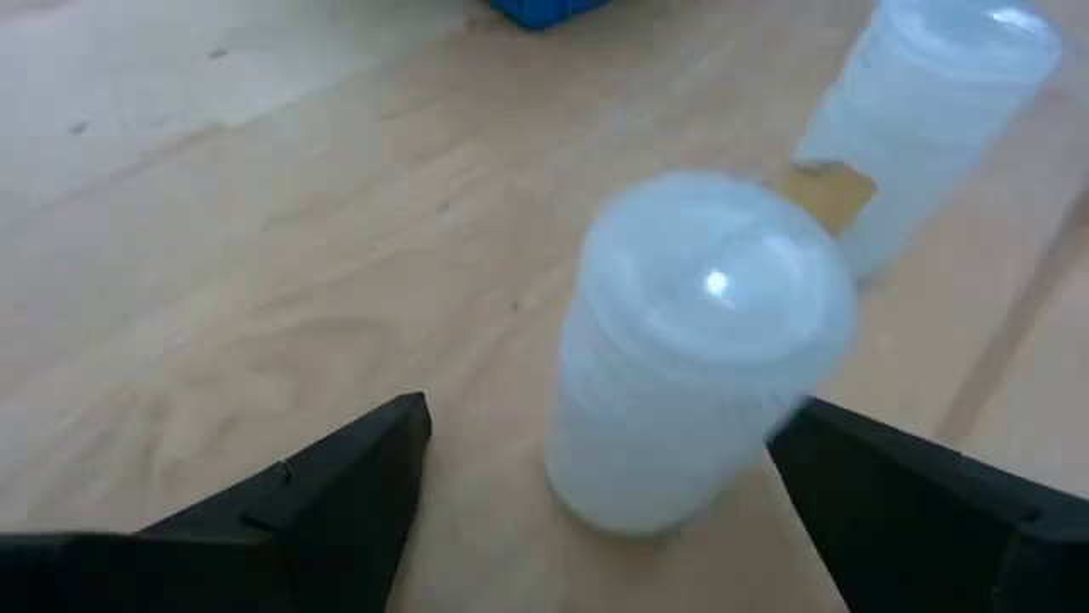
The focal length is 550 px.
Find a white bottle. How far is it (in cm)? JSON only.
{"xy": [950, 62], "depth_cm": 10.1}
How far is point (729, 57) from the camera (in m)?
0.195
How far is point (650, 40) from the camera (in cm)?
19.6
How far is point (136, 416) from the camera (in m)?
0.113
